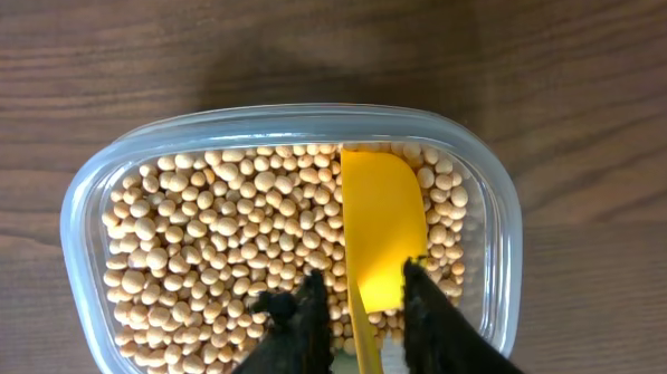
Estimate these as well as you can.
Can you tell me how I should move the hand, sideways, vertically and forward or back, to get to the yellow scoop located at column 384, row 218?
To get to the yellow scoop located at column 384, row 218: 1.1 cm to the right, 0.1 cm up and 4.0 cm forward.
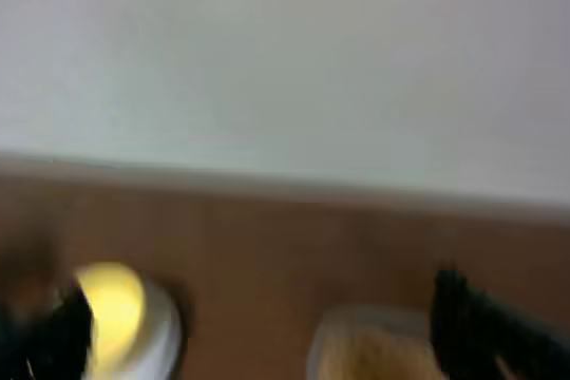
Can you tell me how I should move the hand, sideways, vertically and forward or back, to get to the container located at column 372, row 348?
To get to the container located at column 372, row 348: 11.0 cm to the right, 19.5 cm down and 15.5 cm forward.
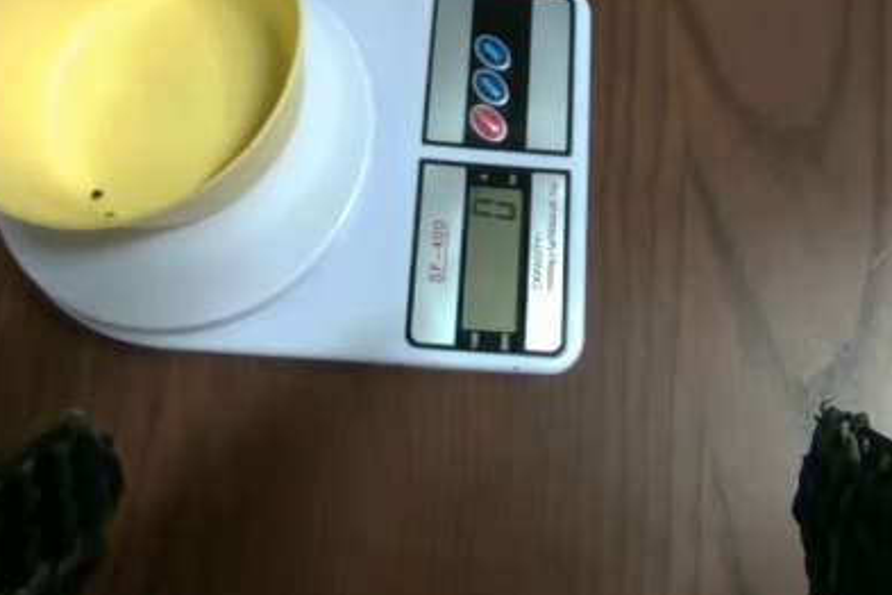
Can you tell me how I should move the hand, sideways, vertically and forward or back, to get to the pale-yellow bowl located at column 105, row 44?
To get to the pale-yellow bowl located at column 105, row 44: 12.9 cm to the left, 0.7 cm up and 19.3 cm forward.
